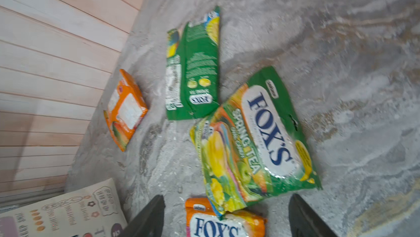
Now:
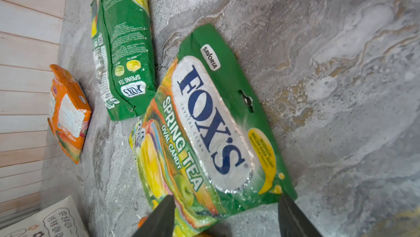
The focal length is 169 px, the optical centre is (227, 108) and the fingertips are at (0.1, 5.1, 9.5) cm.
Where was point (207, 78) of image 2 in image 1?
[270, 103]
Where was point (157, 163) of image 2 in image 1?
[223, 152]
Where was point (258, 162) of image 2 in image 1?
[300, 161]
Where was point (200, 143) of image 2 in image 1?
[261, 143]
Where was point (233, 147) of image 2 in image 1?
[285, 149]
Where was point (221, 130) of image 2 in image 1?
[277, 137]
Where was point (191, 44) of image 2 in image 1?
[259, 78]
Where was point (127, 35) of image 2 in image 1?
[203, 61]
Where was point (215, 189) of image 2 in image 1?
[269, 174]
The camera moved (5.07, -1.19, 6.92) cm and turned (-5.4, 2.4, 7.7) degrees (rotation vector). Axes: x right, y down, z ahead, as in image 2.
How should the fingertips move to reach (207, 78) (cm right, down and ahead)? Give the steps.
Match in image 1: (270, 103)
Lens distortion: small
Corrected for the turn = (270, 103) rotated by (5.4, -2.4, -7.7) degrees = (261, 82)
Parallax in x = 261 - 207 = 54 px
Pixels from centre = 261 - 227 = 34 px
Depth = (focal length * move right - pixels from centre * move ahead) / parallax = (169 * 5.07 - 34 * 6.92) / 54 = (856.83 - 235.28) / 54 = 621.55 / 54 = 11.5 cm
Right of the camera = (x - centre x) * depth / focal length = (207 - 227) * 11.5 / 169 = -1.4 cm
Down from the camera = (y - centre y) * depth / focal length = (78 - 108) * 11.5 / 169 = -2.0 cm
Offset = (right, down, depth) - fingertips = (-1.4, -2.0, 11.5) - (0.1, 5.1, 9.5) = (-1.5, -7.1, 2.0) cm
Would closing now pinch that exact spot? no
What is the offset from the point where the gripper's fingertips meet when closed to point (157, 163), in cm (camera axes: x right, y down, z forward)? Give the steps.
Match in image 1: (223, 152)
Lens distortion: small
Corrected for the turn = (223, 152) rotated by (5.4, -2.4, -7.7) degrees = (221, 136)
Parallax in x = 221 - 157 = 64 px
Pixels from centre = 221 - 227 = -6 px
Depth = (focal length * move right - pixels from centre * move ahead) / parallax = (169 * 5.07 - (-6) * 6.92) / 64 = (856.83 - (-41.52)) / 64 = 898.35 / 64 = 14.0 cm
Right of the camera ≈ -5.9 cm
Down from the camera ≈ 4.2 cm
Offset = (right, down, depth) - fingertips = (-5.9, 4.2, 14.0) - (0.1, 5.1, 9.5) = (-6.0, -0.9, 4.5) cm
Would closing now pinch that exact spot? no
